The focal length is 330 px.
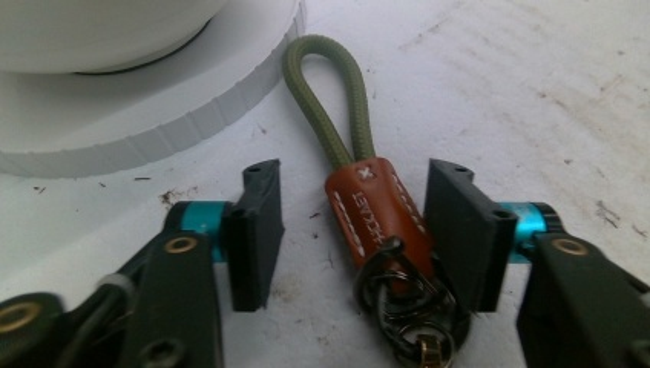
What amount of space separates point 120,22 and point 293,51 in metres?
0.061

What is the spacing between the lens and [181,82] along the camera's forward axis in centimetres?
12.2

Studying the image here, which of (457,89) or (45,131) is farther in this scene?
(457,89)

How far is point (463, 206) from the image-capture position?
7.5 cm

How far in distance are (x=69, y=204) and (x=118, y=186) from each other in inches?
0.65

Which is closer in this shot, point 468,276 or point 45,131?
point 468,276

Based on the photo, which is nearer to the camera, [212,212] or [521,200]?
[212,212]

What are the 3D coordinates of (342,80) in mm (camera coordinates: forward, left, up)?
(138, -7, 43)

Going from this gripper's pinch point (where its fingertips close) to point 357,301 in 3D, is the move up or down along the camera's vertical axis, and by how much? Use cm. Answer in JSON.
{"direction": "down", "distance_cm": 2.5}

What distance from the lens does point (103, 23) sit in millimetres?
87

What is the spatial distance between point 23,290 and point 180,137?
0.065 meters

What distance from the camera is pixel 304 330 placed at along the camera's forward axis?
9.4 centimetres

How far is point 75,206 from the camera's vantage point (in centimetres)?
11.2

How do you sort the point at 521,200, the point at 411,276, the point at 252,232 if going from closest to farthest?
the point at 252,232
the point at 411,276
the point at 521,200

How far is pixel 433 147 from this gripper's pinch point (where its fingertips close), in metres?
0.037

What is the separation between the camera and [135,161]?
0.118 m

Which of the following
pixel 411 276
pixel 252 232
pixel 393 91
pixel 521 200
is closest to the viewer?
pixel 252 232

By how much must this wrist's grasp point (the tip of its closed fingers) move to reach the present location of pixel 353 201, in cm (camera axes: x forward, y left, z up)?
(-1.5, 0.1, 0.2)

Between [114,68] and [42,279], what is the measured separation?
0.238 ft

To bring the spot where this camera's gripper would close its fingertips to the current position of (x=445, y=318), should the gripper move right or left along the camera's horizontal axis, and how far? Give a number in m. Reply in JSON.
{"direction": "right", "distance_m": 0.023}

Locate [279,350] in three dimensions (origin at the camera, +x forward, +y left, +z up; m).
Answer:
(0.091, 0.013, -0.046)

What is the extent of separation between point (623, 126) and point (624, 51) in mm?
44

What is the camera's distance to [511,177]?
0.116 meters

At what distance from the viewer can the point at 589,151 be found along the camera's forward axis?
0.121 m

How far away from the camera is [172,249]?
0.061m

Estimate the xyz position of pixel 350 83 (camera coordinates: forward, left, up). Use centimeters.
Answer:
(12.7, -1.0, 3.8)
